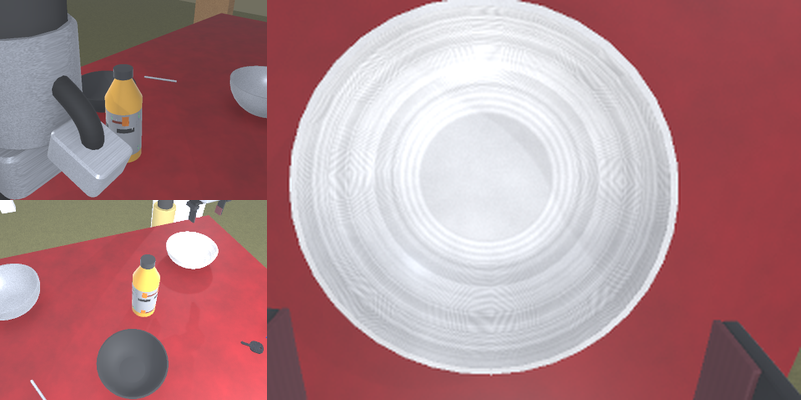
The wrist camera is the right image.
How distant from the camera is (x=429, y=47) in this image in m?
0.179

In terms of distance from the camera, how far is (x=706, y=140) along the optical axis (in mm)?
218

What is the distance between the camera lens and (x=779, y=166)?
223mm

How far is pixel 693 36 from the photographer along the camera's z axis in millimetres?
205

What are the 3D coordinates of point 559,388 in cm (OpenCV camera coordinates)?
(1.6, 10.6, 25.2)

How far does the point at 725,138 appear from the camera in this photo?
21.8cm

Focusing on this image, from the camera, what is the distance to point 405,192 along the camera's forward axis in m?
0.214

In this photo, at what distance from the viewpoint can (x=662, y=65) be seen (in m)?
0.208

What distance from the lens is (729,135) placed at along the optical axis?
21.8 centimetres

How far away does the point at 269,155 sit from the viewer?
0.688 ft
